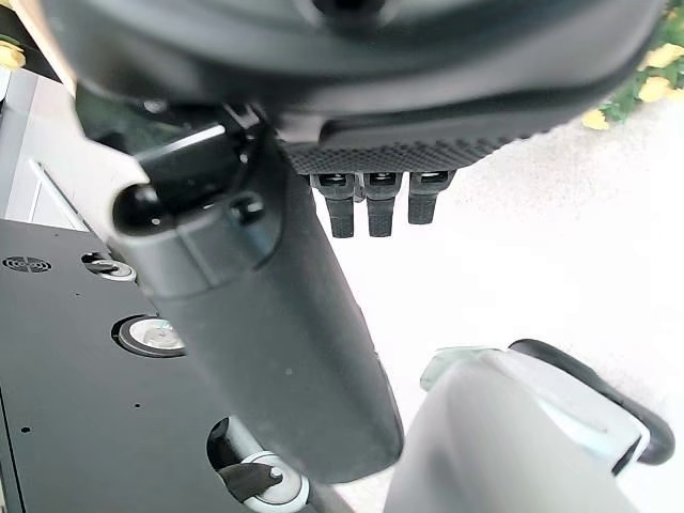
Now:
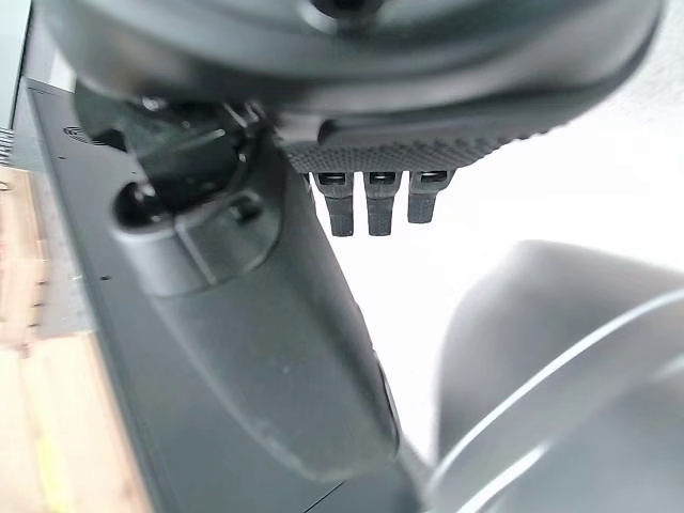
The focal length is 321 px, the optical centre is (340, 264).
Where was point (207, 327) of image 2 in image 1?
on the gripper
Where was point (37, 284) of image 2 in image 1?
out of view
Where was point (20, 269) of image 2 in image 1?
out of view
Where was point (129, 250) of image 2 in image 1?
on the gripper
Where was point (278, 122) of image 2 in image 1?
on the gripper
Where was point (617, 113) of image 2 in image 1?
[517, 189]
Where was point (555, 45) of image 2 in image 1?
on the gripper
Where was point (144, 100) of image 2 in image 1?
on the gripper
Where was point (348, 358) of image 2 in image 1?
on the gripper
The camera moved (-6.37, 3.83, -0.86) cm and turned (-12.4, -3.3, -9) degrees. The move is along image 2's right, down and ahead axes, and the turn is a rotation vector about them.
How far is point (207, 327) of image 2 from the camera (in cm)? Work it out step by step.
In image 1: it moves with the camera, so can't triangulate
Depth ~ 5.4 cm
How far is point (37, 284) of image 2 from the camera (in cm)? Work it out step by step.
In image 1: out of view, so can't triangulate
Depth ~ 64.8 cm
